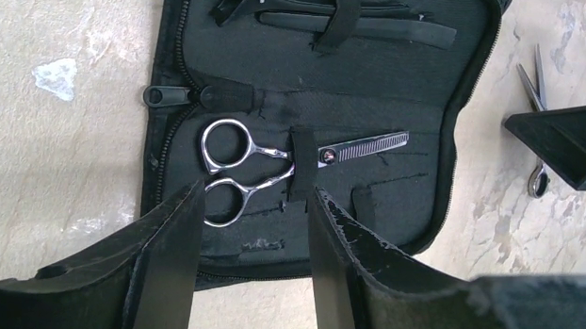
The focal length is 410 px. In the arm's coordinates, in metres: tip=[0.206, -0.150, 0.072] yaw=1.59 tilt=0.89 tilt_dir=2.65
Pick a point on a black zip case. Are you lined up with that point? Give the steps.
Black zip case: at (330, 28)
Where the gripper would land if it went straight down: (200, 166)
Error right in the picture ~ 0.060 m
Error up in the picture ~ 0.068 m
Picture right, in the arm's axes = (cos(yaw), sin(yaw)) = (cos(1.59), sin(1.59)) = (-0.019, 1.000)
Picture up, in the arm's axes = (-sin(yaw), cos(yaw)) = (-1.000, -0.019)
Move = error right * picture right + error up * picture up = 0.060 * (-0.019, 1.000) + 0.068 * (-1.000, -0.019) = (-0.069, 0.059) m
New position = tip + move = (0.206, -0.150) + (-0.069, 0.059) = (0.137, -0.091) m
Distance to move = sqrt((-0.069)**2 + 0.059**2) = 0.091 m
Lined up (within 0.02 m)? 0.091 >= 0.02, so no
